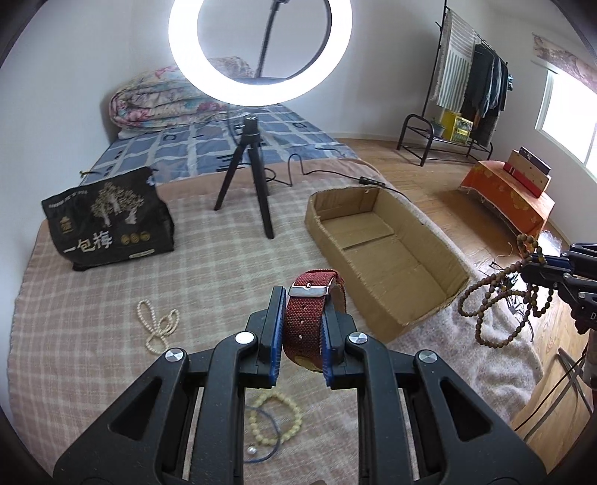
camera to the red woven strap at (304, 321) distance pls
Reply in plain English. In this image, the depth of the red woven strap at (304, 321) is roughly 9.6cm.
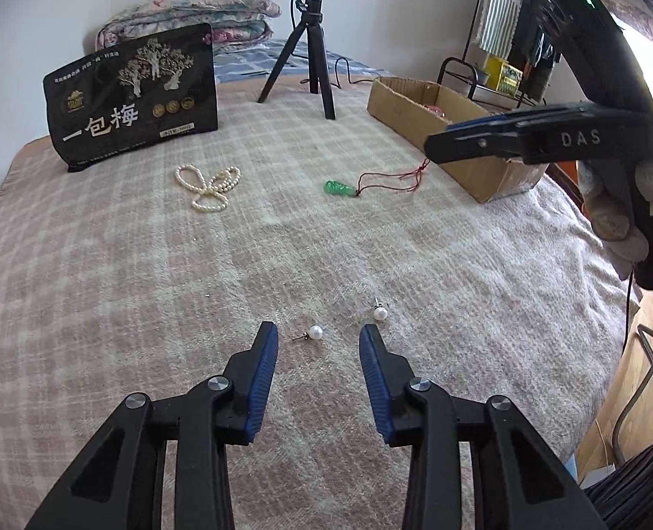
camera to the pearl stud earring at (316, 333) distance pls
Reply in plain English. In this image, the depth of the pearl stud earring at (316, 333) is roughly 16.3cm.
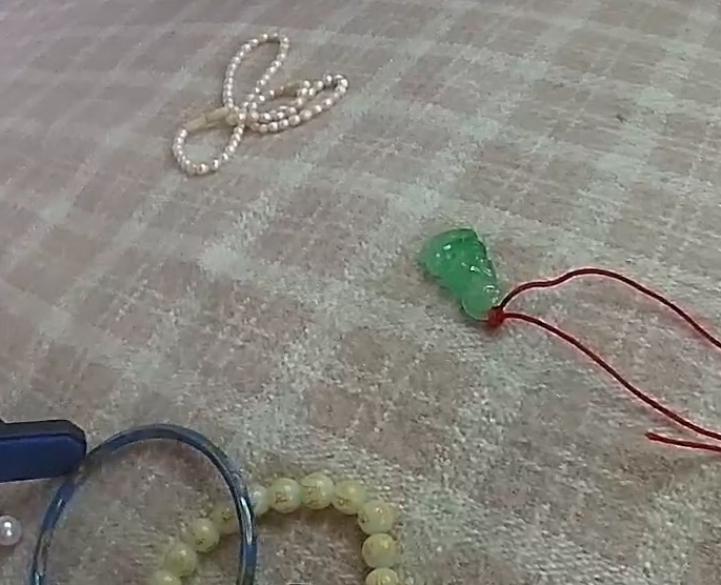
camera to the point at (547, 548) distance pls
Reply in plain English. In this image, the depth of the point at (547, 548) is roughly 12.2cm.
